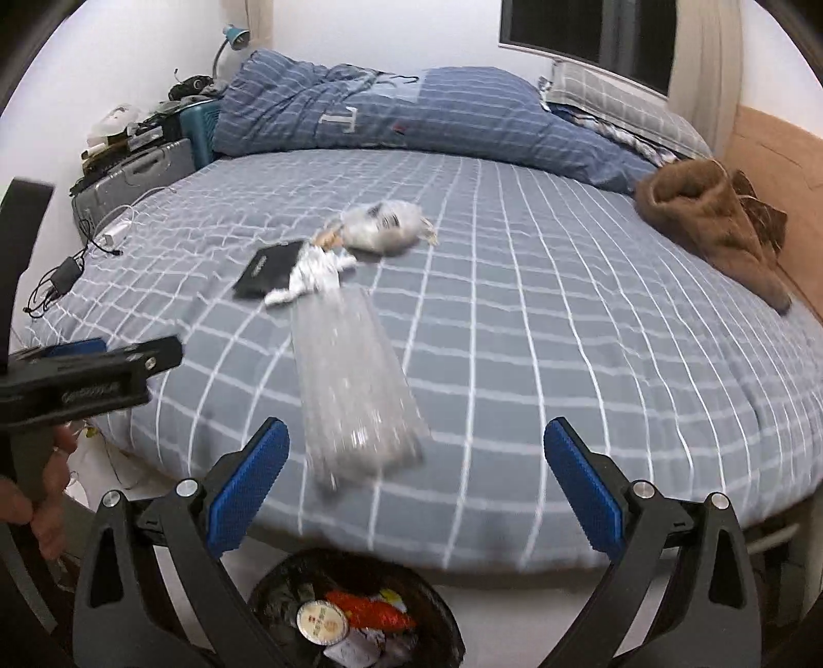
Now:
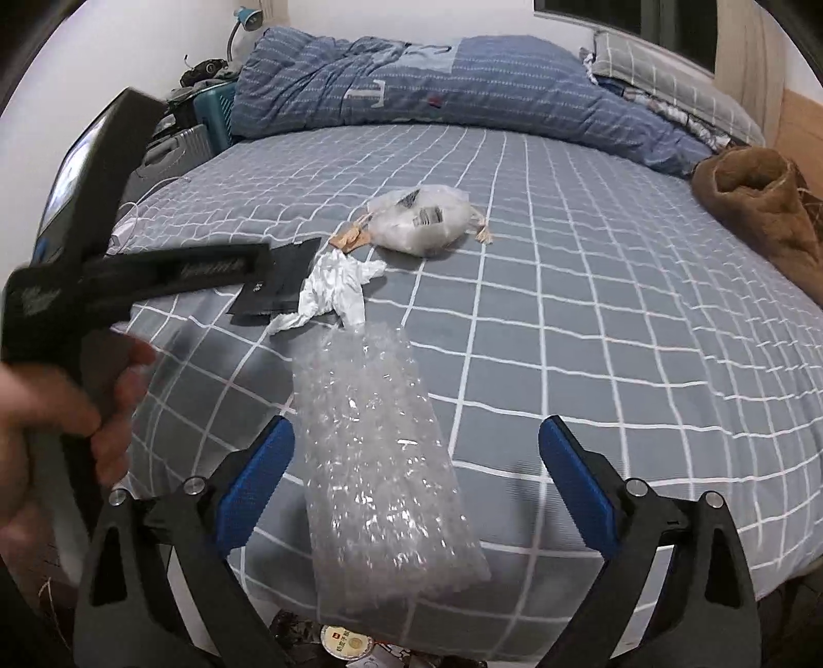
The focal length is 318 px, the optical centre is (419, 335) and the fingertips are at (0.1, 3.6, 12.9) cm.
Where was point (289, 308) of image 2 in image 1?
[282, 286]
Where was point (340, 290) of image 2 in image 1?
[322, 274]
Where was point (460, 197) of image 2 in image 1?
[415, 210]
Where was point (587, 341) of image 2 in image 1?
[511, 314]
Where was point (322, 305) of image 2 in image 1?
[307, 285]
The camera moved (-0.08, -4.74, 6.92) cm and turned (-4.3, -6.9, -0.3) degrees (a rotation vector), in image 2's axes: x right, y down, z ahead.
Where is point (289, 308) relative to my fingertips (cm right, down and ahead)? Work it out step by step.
Match in image 1: (282, 286)
Lens distortion: small
Corrected for the turn = (282, 286) rotated by (4.3, 6.9, 0.3) degrees = (324, 263)
Shift in y = 263 − 308 = -45 px
Pixels from centre = 263 − 335 = -72 px
Depth = (focal length × move down − pixels from centre × move ahead) ÷ shift = (318 × (-4.74) − (-72) × 6.92) ÷ (-45) = (-1507.32 − (-498.24)) ÷ (-45) = -1009.08 ÷ (-45) = 22.4 cm
Right of the camera ≈ -9.7 cm
Down from the camera ≈ -2.1 cm
From the fingertips = (right, down, depth) − fingertips = (-9.7, -2.1, 22.4) − (0.1, 3.6, 12.9) = (-9.8, -5.7, 9.5) cm
Between the fingers? no
